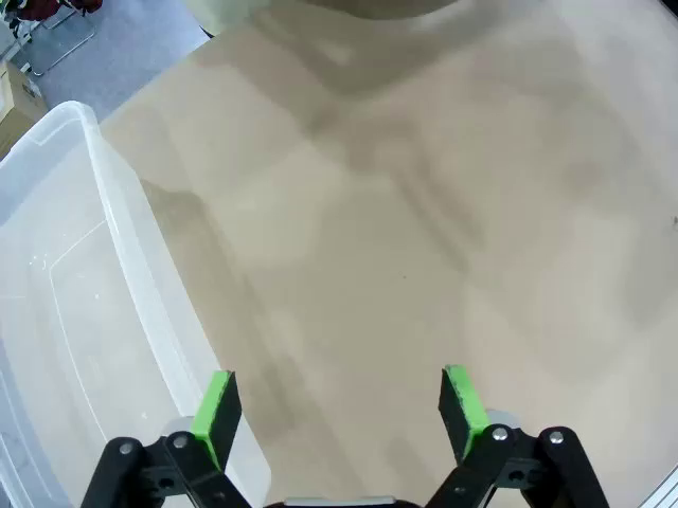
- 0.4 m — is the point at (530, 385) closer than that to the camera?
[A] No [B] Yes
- [B]
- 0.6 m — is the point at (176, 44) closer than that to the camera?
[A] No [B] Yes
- [A]
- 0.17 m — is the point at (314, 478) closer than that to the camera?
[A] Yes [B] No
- [B]
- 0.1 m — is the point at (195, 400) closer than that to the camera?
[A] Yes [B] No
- [B]
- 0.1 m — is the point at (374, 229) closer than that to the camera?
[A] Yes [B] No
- [B]
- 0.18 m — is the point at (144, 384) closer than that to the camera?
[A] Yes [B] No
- [B]
